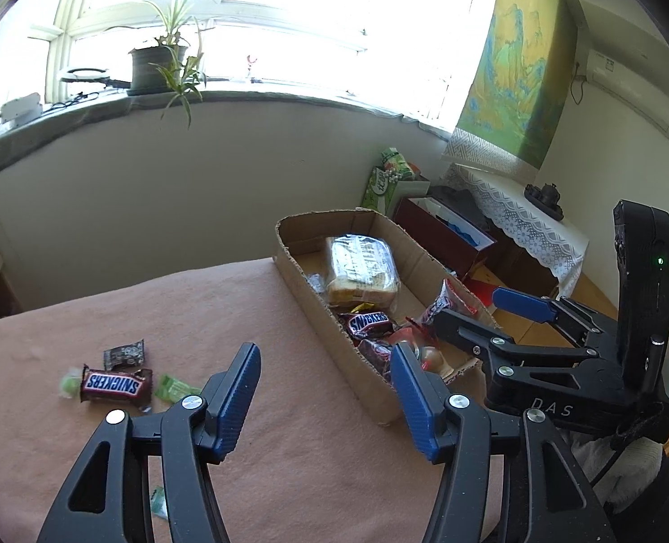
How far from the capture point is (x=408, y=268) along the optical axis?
0.38 metres

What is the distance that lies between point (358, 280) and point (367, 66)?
1630 mm

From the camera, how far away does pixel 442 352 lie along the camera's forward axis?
11.58 inches

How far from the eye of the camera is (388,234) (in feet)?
1.30

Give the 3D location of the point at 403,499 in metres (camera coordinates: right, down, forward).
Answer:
(0.060, 0.189, 0.167)

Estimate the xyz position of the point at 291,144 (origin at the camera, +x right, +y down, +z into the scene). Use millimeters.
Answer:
(-111, -337, 670)

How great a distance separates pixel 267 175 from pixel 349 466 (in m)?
0.68

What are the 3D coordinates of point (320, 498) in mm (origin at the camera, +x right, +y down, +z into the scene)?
(-9, 174, 159)

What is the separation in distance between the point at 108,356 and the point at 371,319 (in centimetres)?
27.6

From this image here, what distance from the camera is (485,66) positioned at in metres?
0.76

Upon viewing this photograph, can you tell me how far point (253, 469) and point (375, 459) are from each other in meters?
0.10

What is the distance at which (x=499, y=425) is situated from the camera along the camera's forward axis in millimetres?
65

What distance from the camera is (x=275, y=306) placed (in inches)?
12.03

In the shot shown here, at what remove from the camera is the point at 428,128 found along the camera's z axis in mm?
877

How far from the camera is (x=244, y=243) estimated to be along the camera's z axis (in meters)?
0.78

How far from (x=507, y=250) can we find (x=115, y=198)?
5.230 ft

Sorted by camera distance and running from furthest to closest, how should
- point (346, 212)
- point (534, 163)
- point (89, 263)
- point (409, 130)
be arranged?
point (534, 163), point (409, 130), point (89, 263), point (346, 212)

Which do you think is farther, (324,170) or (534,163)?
(534,163)

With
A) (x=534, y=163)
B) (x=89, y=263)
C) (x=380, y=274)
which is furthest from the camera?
(x=534, y=163)

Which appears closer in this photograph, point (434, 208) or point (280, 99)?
point (280, 99)

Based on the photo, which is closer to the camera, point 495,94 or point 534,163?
point 495,94

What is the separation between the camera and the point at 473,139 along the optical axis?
1003 mm

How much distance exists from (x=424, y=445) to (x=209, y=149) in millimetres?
672
